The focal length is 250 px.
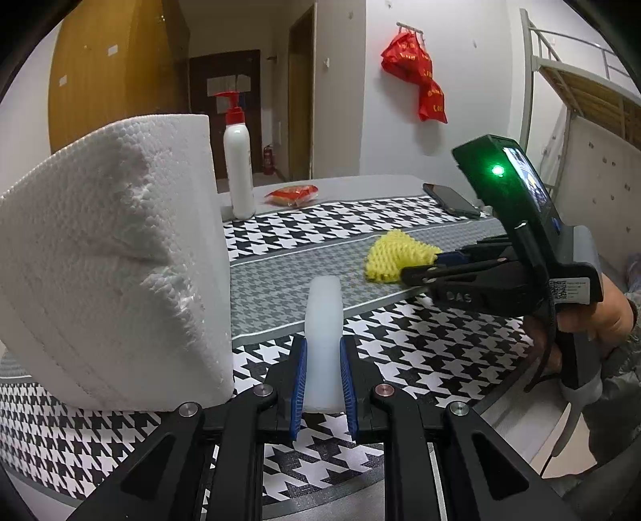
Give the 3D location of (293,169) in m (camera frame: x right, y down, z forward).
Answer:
(-0.332, -1.272, 2.666)

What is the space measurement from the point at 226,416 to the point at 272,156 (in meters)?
3.820

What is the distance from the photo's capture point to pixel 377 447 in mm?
119

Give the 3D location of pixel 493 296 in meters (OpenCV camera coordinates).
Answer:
(0.096, 0.010, 0.114)

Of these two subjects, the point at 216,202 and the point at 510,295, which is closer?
the point at 510,295

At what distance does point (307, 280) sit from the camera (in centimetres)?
24.4

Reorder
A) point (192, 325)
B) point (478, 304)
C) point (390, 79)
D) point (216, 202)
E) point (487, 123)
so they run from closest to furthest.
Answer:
point (192, 325), point (478, 304), point (216, 202), point (390, 79), point (487, 123)

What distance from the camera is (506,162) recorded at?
91mm

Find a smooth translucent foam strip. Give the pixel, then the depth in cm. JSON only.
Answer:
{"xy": [323, 341], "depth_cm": 12.3}

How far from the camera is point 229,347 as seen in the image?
0.163 m

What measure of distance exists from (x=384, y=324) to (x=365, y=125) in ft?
4.382

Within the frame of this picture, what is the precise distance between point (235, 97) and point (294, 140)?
255.3 centimetres

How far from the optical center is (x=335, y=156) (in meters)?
1.585

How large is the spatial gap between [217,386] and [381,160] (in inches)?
59.21

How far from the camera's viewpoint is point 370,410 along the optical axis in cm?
7.3

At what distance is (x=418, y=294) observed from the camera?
8.99 inches

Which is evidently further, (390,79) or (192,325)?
(390,79)

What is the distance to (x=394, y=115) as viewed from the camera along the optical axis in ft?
3.872
